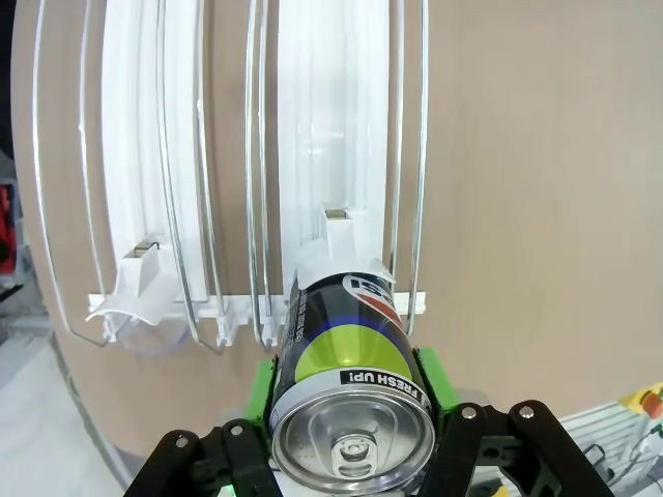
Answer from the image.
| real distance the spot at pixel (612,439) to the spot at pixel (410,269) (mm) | 712 |
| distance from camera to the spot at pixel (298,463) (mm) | 111 |
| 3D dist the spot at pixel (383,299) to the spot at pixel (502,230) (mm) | 143 |
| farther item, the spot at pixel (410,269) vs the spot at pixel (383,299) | spot at pixel (410,269) |
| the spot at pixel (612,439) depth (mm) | 577 |
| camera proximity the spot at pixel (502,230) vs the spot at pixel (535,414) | spot at pixel (535,414) |
